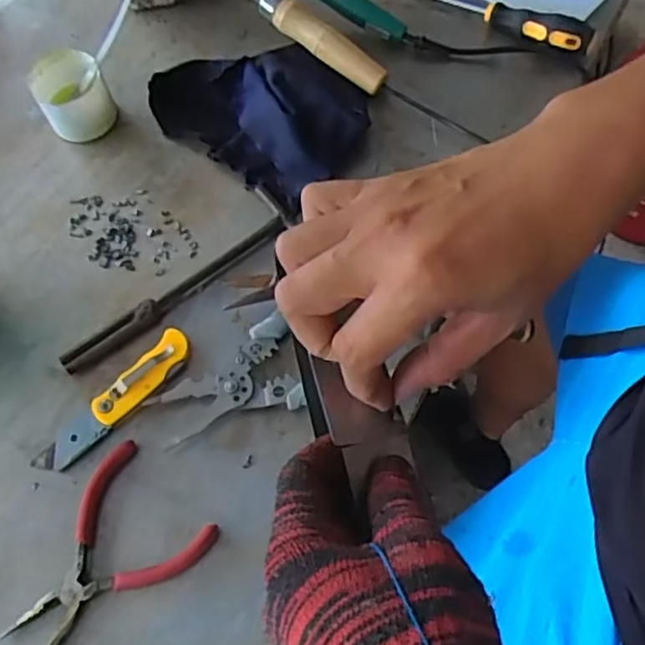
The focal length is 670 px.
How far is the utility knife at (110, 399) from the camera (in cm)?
51.6
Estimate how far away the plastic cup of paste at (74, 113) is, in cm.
62.7
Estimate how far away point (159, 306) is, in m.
0.55
